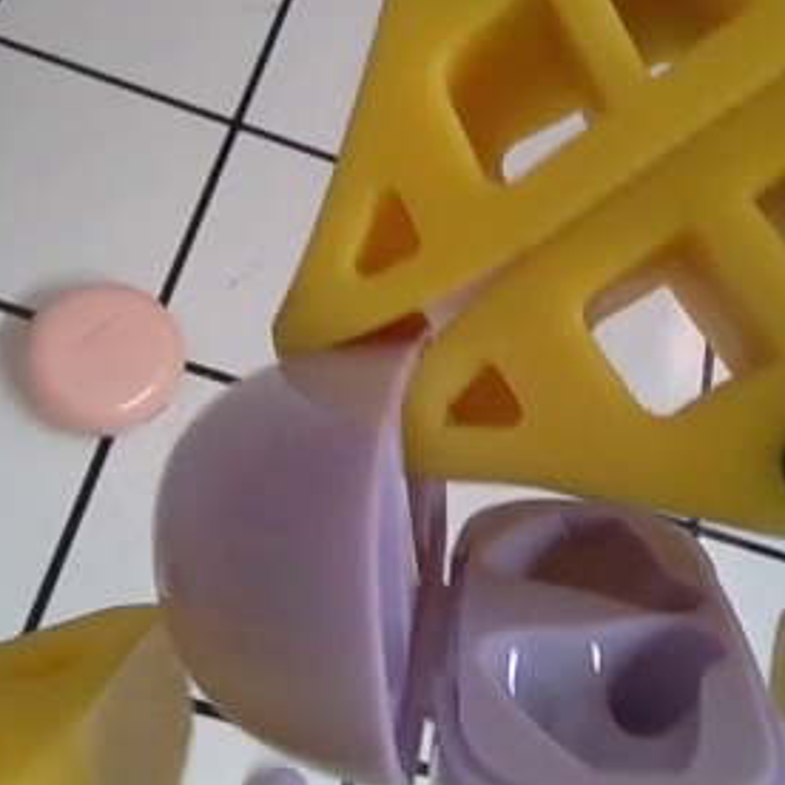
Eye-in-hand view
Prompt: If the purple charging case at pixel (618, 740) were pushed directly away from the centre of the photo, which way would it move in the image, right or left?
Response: right

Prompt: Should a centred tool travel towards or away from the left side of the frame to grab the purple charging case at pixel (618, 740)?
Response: away from

